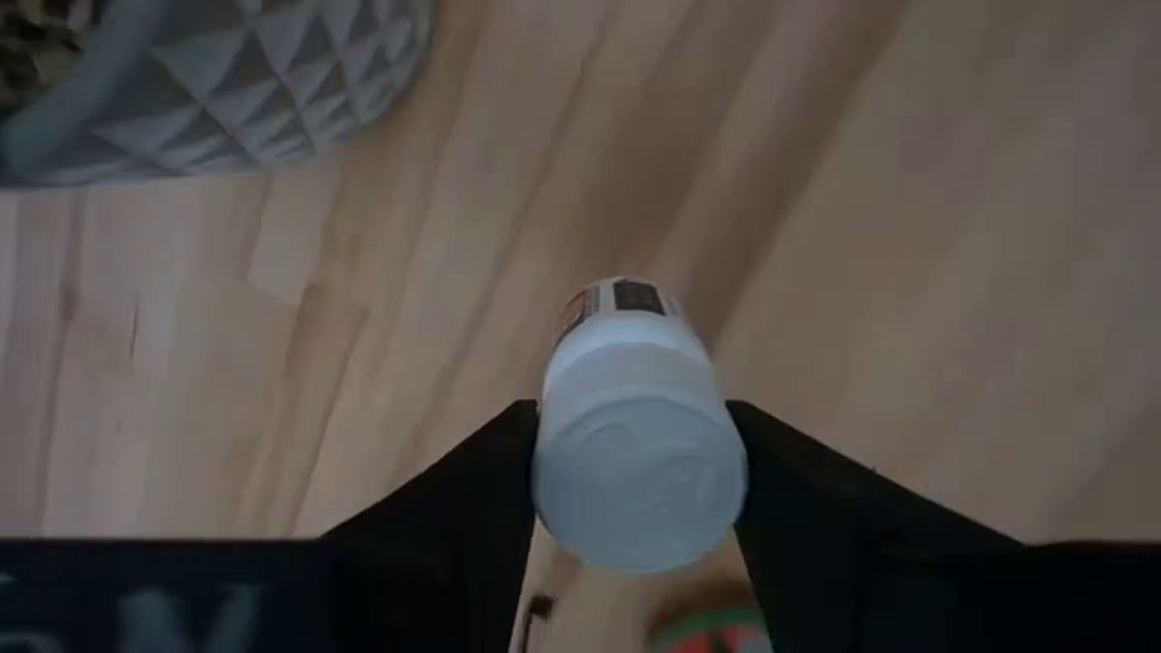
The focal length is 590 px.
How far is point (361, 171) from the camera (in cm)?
21.3
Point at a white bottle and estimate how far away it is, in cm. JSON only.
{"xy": [637, 438], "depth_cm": 8.6}
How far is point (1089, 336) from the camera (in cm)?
17.4
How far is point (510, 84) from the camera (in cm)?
20.1
